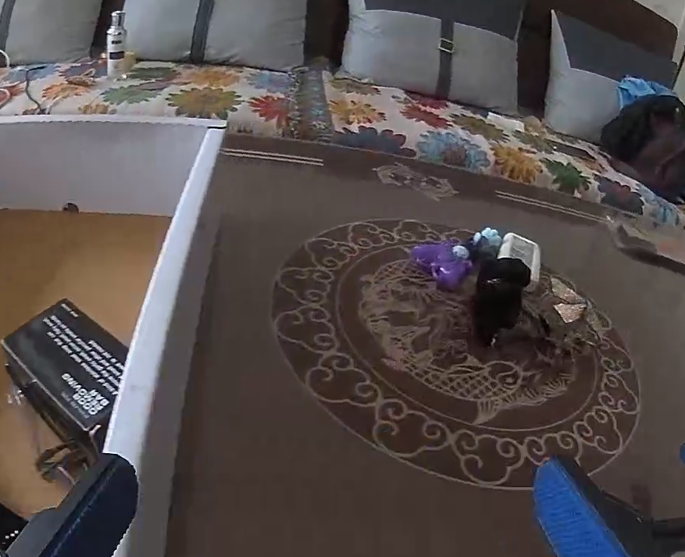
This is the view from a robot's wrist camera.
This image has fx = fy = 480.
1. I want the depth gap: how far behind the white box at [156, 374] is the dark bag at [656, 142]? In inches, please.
40.5
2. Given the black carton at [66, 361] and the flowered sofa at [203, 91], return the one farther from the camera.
flowered sofa
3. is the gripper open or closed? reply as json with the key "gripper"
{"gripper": "open"}
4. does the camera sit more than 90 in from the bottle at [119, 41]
Nope.
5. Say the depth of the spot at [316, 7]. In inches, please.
50.2
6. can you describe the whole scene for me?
a brown surface with a round fish-like design has a small pile of purple, black and white items on it, and a white-sided open box with a black package inside sits on the left. behind it is a seat with a colourful flowered cover and a row of grey cushions. two blue-tipped gripper fingers poke in from the bottom.
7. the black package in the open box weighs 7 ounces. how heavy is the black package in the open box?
it weighs 7 ounces.
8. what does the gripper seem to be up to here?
it looks like it's sorting or picking up small items between the table and the open box.
